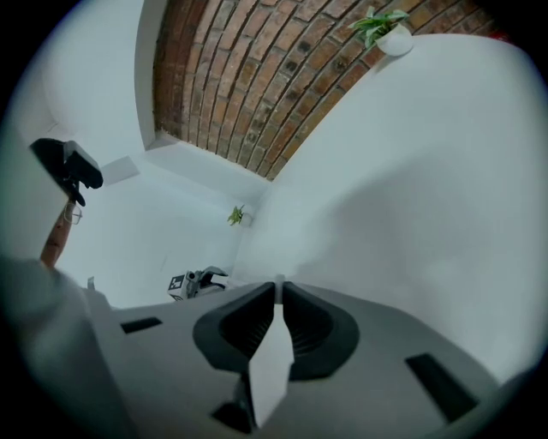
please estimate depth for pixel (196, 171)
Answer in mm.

Roughly 551 mm from the viewpoint.

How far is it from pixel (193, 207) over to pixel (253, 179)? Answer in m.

Just about 0.364 m.

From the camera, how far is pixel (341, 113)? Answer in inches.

Around 7.7 in.

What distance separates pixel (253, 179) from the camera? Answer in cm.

Depth: 69.2 cm.

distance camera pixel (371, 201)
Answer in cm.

Somewhere near 11.4 cm.

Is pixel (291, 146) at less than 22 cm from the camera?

no

